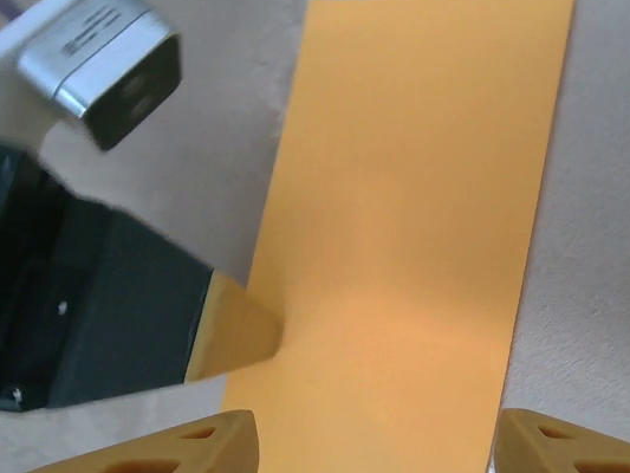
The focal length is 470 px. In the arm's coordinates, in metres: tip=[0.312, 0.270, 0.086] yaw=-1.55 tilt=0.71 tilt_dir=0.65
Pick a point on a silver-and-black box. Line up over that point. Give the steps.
Silver-and-black box: at (105, 59)
Going straight down, the gripper lands at: (477, 379)
Offset right in the image ≈ -0.092 m
Offset up in the image ≈ 0.100 m
Image right, in the arm's axes = (cos(yaw), sin(yaw)) = (cos(-1.55), sin(-1.55)) = (0.021, -1.000)
Image up, in the arm's axes = (-sin(yaw), cos(yaw)) = (1.000, 0.021)
Move = offset right × image right + offset up × image up = -0.092 × (0.021, -1.000) + 0.100 × (1.000, 0.021) = (0.098, 0.094) m
New position = tip + move = (0.312, 0.270) + (0.098, 0.094) = (0.410, 0.364) m
Length of the move = √(0.098² + 0.094²) = 0.136 m
Lined up already (within 0.02 m)? 0.136 ≥ 0.02, so no
